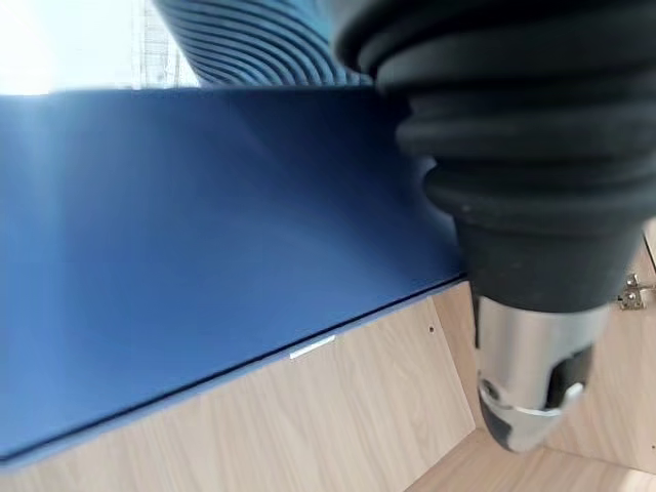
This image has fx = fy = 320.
does the spot at x=62, y=168 sit further than 11 centimetres away from the lens
Answer: No
For this image, determine the depth of the spot at x=138, y=177. (in centimeters)
Answer: Approximately 6.9 centimetres
At what distance from the camera does the spot at x=592, y=222 appear in centimeters?
Answer: Approximately 6.1 centimetres
Depth reading at the spot at x=399, y=253 in centimeters?
Answer: Approximately 8.5 centimetres
please estimate depth for the spot at x=320, y=222
(in centimeters)
Answer: Approximately 7.7 centimetres
Checking: how far is the spot at x=399, y=253 from the spot at x=278, y=293 in centimeters?
Answer: Approximately 3.4 centimetres
camera to the spot at x=256, y=268 distance pls
(in centimeters)
Answer: Approximately 7.3 centimetres
